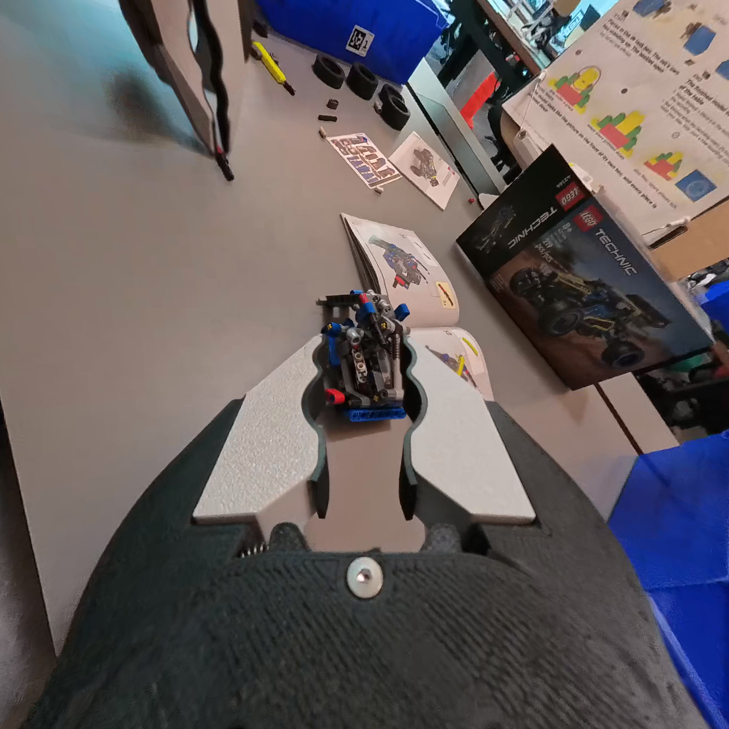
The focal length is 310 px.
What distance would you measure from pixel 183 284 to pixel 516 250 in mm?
360

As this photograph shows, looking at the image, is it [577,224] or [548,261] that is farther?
[548,261]

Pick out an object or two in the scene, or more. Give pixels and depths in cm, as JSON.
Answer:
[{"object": "dark set box", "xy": [583, 284], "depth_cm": 34.7}, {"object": "sticker sheet", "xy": [364, 158], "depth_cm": 39.3}, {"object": "open instruction booklet", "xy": [409, 268], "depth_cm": 31.4}, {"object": "pin", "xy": [226, 168], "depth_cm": 25.9}]

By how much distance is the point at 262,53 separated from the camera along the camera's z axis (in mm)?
356

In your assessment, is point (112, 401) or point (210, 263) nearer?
point (112, 401)

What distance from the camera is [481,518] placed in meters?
0.063

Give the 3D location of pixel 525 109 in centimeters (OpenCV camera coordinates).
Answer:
(22.8, -36.1, 43.3)

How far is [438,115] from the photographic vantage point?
0.609 metres

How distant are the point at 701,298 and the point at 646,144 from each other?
1.429 metres

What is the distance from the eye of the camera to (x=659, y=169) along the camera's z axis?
1.219 feet

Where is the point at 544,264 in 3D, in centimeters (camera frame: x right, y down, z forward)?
(21.2, -11.8, 36.1)

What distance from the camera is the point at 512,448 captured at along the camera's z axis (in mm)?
77

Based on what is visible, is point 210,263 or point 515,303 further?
point 515,303

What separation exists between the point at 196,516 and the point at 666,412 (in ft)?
7.530

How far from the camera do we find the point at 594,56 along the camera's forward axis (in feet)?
1.318

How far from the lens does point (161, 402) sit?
17.0 centimetres

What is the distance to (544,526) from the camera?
0.061 m

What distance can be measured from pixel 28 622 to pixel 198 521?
0.441ft
